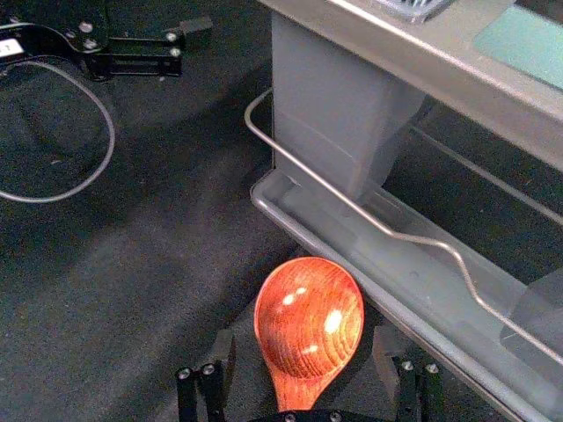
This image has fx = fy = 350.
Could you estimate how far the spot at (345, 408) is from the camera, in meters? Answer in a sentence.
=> Relative to the camera, the spot at (345, 408) sits at a depth of 0.194 meters.
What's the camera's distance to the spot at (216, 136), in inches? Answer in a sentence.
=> Measured from the camera, the spot at (216, 136) is 11.1 inches away.
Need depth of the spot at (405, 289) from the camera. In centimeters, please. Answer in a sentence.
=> The spot at (405, 289) appears at a camera distance of 21.9 centimeters.
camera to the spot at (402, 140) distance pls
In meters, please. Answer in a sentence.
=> Seen from the camera, the spot at (402, 140) lies at a depth of 0.172 meters.
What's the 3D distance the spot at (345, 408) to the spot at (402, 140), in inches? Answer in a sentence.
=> The 3D distance between the spot at (345, 408) and the spot at (402, 140) comes to 5.9 inches.
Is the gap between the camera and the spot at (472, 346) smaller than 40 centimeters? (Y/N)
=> Y
